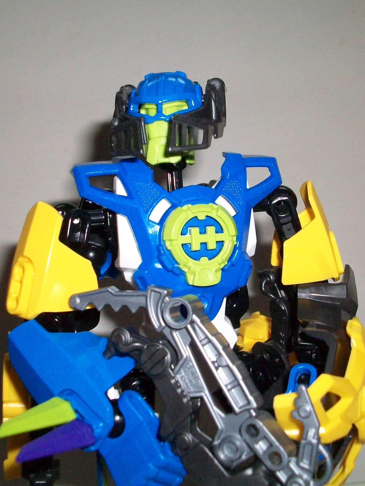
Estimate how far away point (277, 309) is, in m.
0.27
